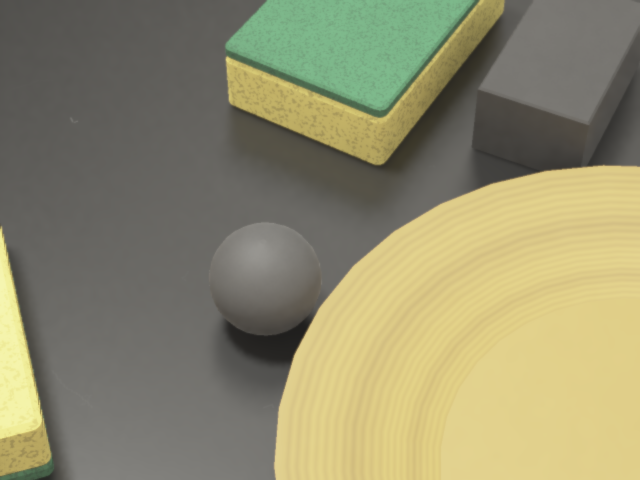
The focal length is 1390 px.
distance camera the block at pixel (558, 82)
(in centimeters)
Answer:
About 53.9 cm from the camera.
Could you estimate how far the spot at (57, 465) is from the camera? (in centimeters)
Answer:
About 46.6 cm from the camera.
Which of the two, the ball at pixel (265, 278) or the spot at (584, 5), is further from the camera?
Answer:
The spot at (584, 5) lies farther out.
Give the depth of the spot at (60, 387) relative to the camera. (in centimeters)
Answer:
Roughly 48.7 cm from the viewpoint.
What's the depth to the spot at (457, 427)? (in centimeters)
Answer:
Estimated at 47.1 cm.
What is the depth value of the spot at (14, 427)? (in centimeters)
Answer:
44.0 cm.
